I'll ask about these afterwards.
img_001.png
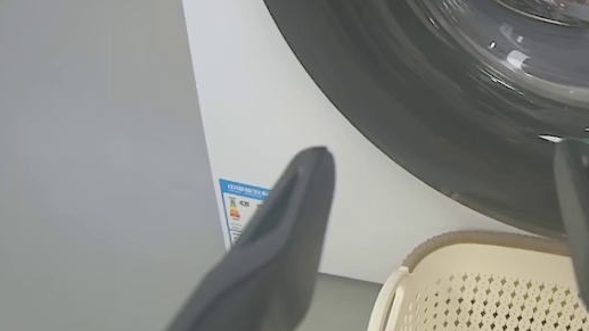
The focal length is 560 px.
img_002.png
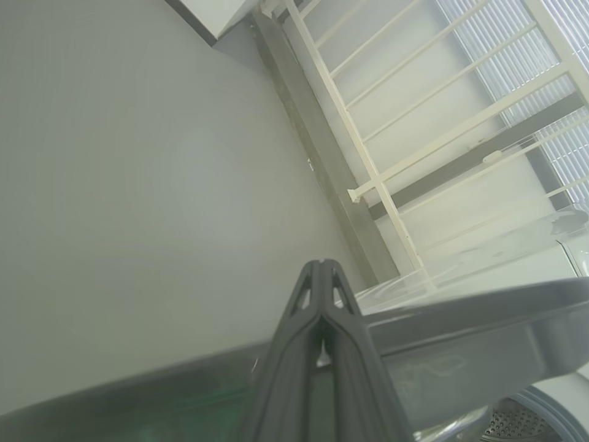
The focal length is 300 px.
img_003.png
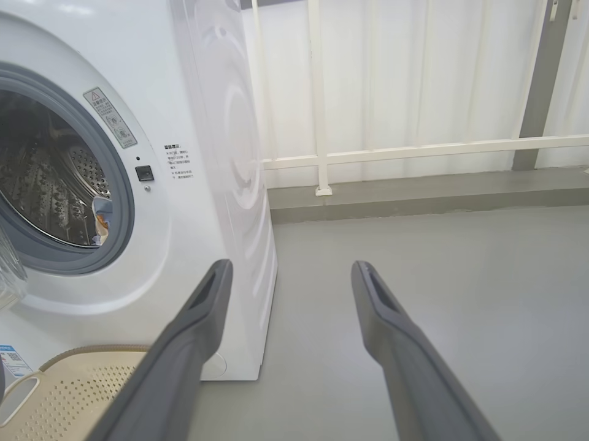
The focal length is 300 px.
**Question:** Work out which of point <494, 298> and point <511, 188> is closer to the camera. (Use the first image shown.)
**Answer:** Point <511, 188>.

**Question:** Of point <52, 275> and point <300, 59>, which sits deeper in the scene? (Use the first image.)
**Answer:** Point <52, 275>.

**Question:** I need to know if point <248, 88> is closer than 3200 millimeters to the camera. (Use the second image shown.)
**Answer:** Yep.

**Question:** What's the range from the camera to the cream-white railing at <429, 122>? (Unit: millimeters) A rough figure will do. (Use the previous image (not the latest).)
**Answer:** Roughly 1154 millimeters.

